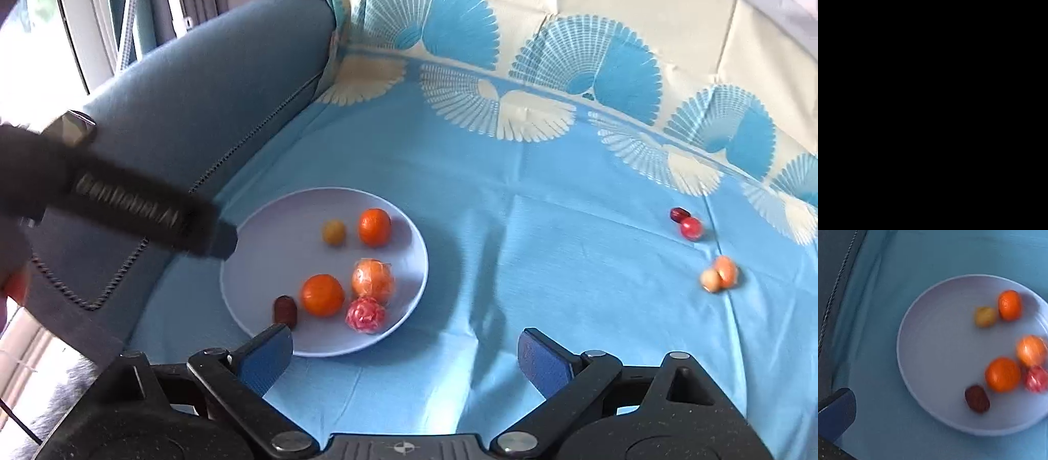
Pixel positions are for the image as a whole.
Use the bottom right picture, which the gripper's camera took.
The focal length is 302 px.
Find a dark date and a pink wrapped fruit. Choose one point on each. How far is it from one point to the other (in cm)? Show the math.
Dark date: at (977, 399), depth ≈ 29.7 cm
Pink wrapped fruit: at (1039, 378), depth ≈ 30.4 cm
Difference in the image plane ≈ 6.8 cm
Depth difference = 30.4 − 29.7 = 0.7 cm
Distance = √(difference in the image plane² + depth difference²) = √(6.8² + 0.7²) = 6.8 cm
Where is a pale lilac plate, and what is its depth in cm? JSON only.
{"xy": [924, 340], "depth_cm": 33.5}
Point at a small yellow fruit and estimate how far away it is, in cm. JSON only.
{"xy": [986, 317], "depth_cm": 35.1}
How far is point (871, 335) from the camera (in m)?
0.339
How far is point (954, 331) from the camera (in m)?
0.350
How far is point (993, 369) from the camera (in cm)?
30.4
